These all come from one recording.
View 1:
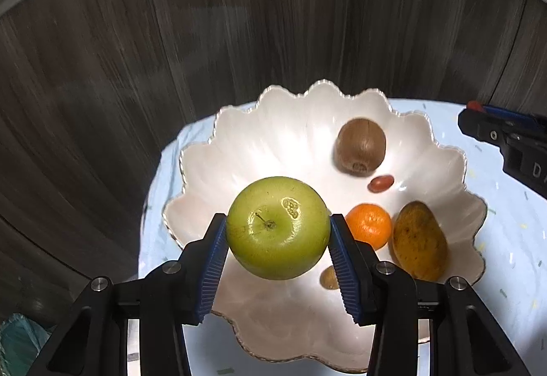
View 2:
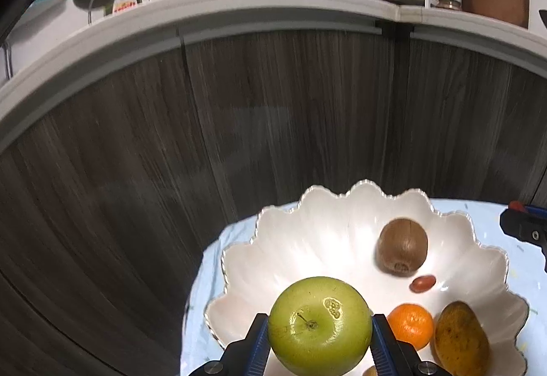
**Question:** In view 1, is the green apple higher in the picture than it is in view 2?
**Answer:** Yes

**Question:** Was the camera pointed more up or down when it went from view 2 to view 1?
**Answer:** Down

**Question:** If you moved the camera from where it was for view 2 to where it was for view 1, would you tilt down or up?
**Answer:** Down

